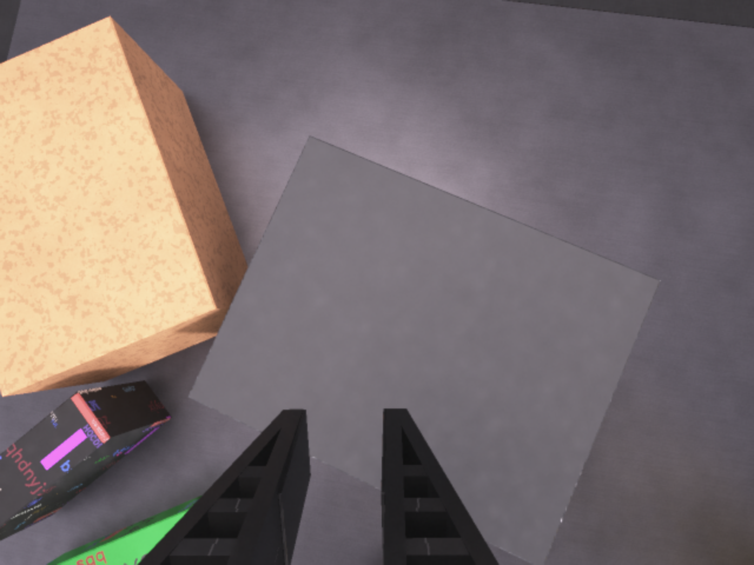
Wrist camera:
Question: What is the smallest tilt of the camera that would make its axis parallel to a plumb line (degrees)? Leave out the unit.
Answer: 7

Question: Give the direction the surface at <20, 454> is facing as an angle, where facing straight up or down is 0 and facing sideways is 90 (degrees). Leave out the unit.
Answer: 0

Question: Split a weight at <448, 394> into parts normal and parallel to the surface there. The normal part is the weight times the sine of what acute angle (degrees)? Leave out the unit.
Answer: 90

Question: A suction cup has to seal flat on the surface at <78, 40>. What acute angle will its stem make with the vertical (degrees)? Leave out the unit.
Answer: 0

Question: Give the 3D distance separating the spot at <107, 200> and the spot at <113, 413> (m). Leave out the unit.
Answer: 0.115

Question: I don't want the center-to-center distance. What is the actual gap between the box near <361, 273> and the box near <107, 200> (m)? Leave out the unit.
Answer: 0.004

